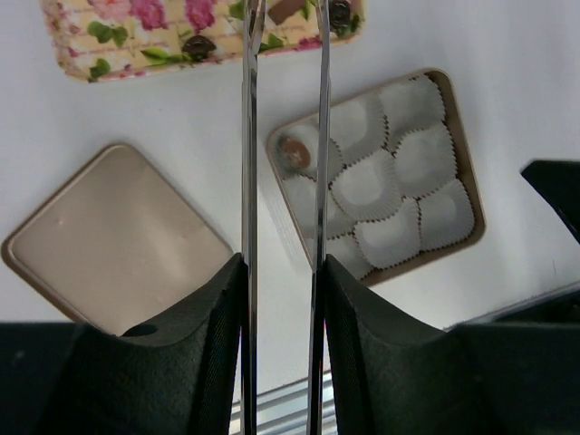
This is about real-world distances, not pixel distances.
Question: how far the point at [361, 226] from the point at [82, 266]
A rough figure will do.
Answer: 31cm

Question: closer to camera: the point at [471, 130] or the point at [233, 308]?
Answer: the point at [233, 308]

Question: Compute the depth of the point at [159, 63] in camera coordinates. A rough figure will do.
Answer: 34cm

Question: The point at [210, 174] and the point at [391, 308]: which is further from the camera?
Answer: the point at [210, 174]

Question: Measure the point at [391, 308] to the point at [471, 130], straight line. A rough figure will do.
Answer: 37cm

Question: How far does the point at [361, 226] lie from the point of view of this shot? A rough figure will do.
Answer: 38cm

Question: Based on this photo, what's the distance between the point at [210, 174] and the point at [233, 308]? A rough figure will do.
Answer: 29cm

